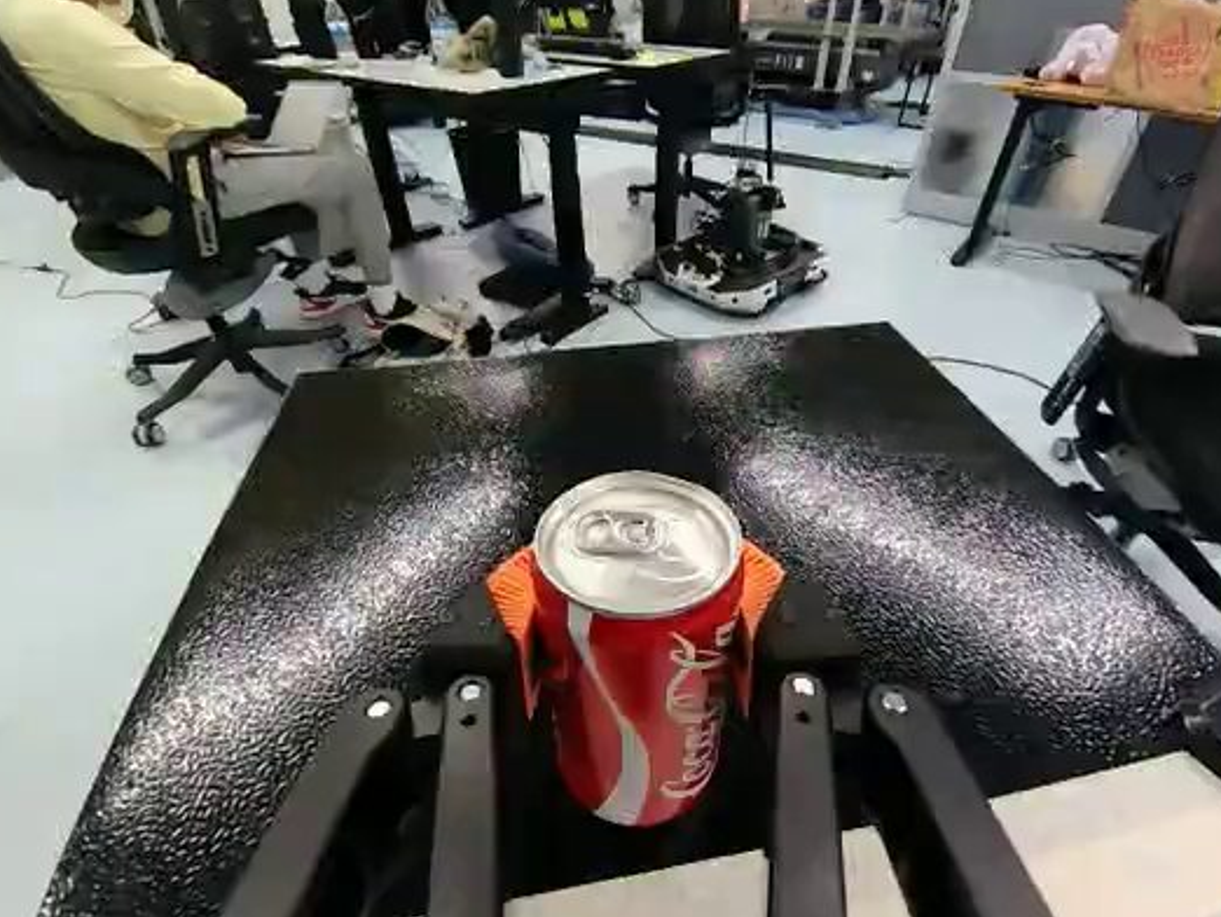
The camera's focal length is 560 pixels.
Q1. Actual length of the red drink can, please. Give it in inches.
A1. Around 4.3 inches

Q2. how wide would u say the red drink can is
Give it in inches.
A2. Around 1.8 inches

